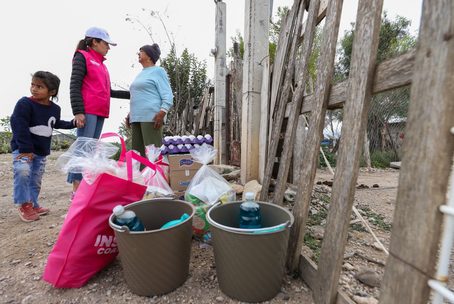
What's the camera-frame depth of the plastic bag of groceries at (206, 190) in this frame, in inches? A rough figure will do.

50

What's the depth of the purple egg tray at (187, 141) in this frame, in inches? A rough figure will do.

65

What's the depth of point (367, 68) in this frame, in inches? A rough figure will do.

30

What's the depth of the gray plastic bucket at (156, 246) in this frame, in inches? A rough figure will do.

35

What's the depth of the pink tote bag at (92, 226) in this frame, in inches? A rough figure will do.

39

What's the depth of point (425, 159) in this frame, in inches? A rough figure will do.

25

